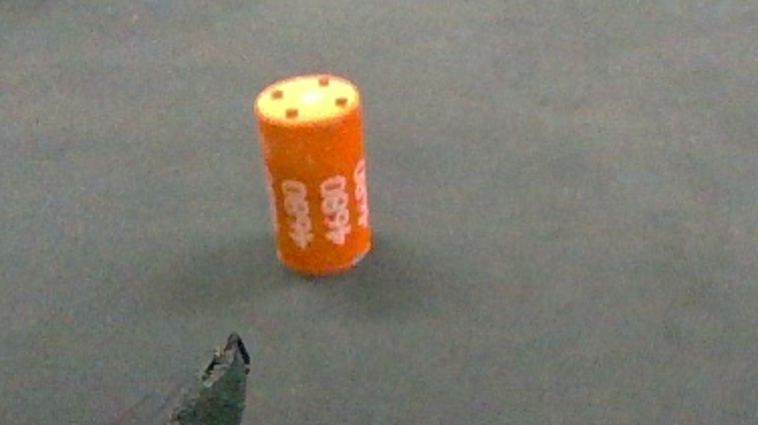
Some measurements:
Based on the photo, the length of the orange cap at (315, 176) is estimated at 9.2 cm.
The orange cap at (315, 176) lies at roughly 34.7 cm from the camera.
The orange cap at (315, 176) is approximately 4.2 cm in width.
